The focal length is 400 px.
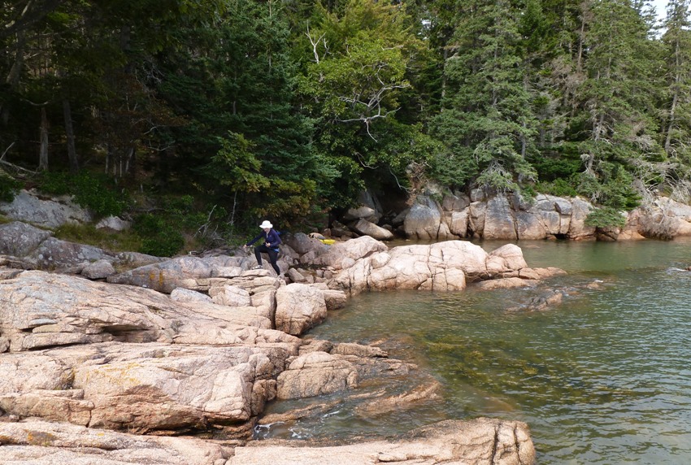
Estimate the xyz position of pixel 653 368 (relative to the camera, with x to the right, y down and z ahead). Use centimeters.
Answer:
(721, 319, 942)

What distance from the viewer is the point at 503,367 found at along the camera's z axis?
378 inches

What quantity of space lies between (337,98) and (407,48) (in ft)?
42.7

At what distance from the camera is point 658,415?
7.46 metres

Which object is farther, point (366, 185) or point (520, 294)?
point (366, 185)

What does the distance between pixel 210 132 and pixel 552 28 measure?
126 feet

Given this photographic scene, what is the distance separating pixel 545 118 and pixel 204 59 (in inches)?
1214

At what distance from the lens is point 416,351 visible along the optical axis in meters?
10.6

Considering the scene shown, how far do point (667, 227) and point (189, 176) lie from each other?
3529 cm

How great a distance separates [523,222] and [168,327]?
2952cm

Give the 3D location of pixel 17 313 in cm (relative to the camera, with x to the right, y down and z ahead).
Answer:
(-603, 149, 739)

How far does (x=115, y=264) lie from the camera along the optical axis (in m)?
12.8

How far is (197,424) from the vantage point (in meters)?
6.46

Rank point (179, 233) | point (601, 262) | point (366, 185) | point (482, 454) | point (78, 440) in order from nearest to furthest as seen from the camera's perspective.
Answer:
point (78, 440) → point (482, 454) → point (179, 233) → point (601, 262) → point (366, 185)

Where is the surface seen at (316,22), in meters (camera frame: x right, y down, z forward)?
(-2.39, -17.39, 33.25)

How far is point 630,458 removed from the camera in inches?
246

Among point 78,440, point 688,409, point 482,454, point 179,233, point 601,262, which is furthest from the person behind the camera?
point 601,262

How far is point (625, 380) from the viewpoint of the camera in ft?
28.9

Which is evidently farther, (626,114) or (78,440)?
(626,114)

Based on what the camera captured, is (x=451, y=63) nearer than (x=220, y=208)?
No

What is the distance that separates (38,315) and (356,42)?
82.3 ft

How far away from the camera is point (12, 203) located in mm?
12984

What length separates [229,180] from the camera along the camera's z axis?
17.0 meters
